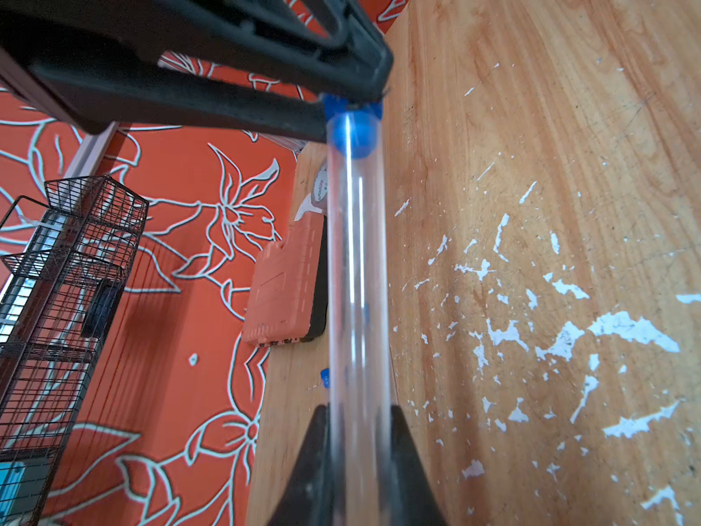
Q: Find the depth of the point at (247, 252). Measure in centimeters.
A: 71.3
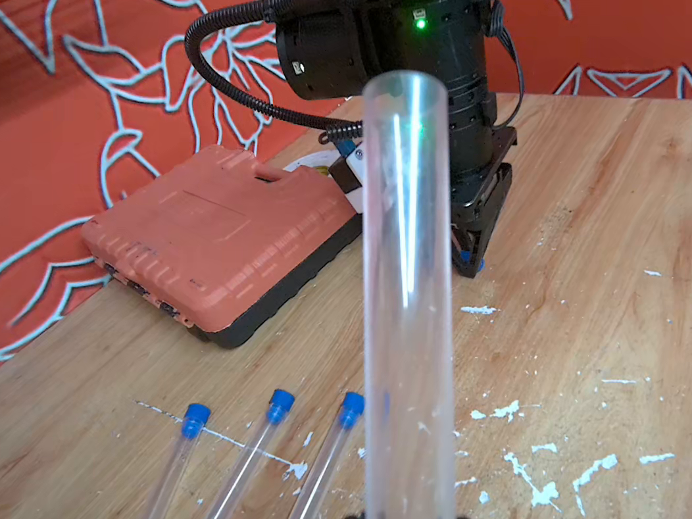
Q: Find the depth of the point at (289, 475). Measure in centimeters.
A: 29.7
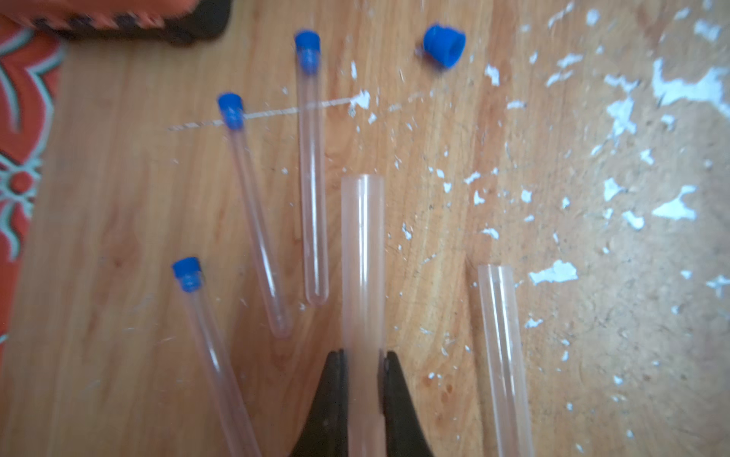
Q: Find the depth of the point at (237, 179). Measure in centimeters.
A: 18.9
